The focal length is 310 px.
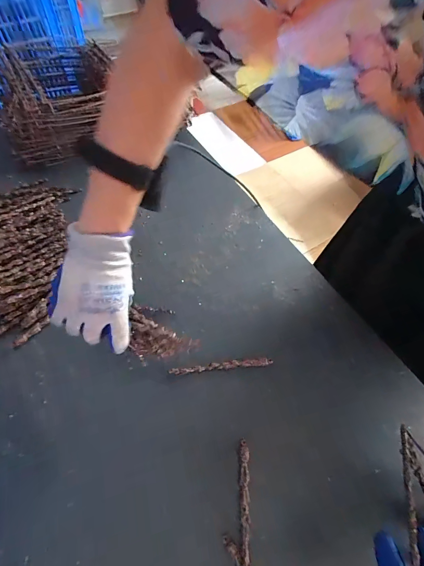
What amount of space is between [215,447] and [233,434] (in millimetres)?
33

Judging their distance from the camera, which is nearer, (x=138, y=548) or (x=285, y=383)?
(x=138, y=548)

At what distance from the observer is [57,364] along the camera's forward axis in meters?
0.445

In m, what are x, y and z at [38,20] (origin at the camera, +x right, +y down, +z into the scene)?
(-0.603, -0.914, 0.987)

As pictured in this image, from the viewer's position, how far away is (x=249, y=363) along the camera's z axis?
18.18 inches

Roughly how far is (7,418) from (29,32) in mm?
1256

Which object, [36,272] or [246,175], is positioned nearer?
[36,272]

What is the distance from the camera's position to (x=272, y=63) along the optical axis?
253mm

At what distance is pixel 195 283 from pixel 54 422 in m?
0.283

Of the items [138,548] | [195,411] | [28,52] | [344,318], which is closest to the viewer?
[138,548]

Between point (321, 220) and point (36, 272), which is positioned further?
point (321, 220)

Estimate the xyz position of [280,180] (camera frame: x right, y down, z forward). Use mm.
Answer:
(385, -587, 1713)

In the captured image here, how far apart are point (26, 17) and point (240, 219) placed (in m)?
1.080

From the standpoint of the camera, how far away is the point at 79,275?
0.337m

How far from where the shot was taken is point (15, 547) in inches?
13.96

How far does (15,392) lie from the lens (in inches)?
16.71

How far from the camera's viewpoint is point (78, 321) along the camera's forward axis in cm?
35.3

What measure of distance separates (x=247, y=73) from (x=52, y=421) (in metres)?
0.472

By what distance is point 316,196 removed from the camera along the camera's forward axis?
5.544 feet

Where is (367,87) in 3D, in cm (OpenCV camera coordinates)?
(12.8, -16.3, 24.8)

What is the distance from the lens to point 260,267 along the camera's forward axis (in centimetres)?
55.0

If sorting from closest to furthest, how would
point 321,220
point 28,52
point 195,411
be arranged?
point 195,411 < point 28,52 < point 321,220

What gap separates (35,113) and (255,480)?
69.6 cm
